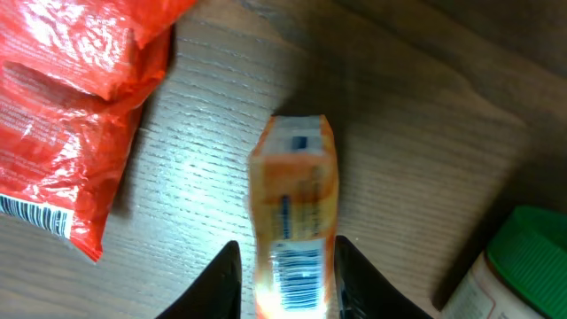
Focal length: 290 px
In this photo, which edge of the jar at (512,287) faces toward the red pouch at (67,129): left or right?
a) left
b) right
a
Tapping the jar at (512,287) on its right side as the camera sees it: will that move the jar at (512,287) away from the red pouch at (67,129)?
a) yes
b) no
b
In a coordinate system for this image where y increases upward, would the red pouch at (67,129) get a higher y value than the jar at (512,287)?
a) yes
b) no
a
